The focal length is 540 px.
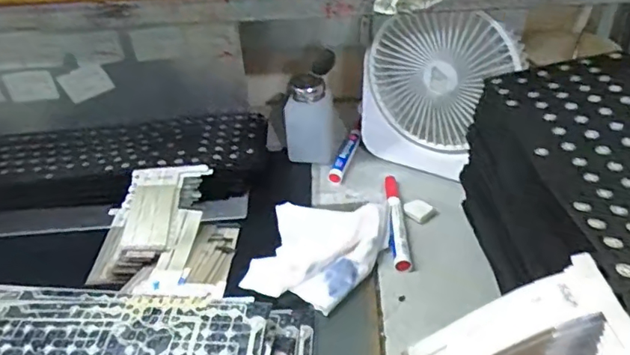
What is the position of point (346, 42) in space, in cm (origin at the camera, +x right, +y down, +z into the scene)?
(4.7, -20.4, 81.2)

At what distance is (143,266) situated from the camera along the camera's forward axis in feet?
1.694

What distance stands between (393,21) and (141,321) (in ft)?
1.287

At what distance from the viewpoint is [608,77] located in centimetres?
43.8

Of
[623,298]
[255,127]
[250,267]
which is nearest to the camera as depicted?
[623,298]

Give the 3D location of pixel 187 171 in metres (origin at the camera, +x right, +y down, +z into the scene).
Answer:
(-0.143, -0.007, 0.602)

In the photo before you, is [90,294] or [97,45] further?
[97,45]

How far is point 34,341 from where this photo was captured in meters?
0.446

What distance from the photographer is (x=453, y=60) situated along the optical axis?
56.1cm

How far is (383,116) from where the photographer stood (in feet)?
2.105

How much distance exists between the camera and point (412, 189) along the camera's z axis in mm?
622

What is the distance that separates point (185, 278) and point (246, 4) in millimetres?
253

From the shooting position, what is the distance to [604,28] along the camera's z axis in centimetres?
73.3

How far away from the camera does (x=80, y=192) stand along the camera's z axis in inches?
25.27

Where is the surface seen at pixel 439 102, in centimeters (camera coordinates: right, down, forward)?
(13.6, -8.1, 58.7)

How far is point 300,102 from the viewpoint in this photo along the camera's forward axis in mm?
648

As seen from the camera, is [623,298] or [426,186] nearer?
[623,298]

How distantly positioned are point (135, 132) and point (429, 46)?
389mm

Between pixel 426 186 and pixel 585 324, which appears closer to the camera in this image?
pixel 585 324

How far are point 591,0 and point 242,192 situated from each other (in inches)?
15.64

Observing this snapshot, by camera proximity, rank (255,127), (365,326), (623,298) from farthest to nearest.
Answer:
(255,127), (365,326), (623,298)

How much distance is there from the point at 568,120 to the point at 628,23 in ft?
1.434
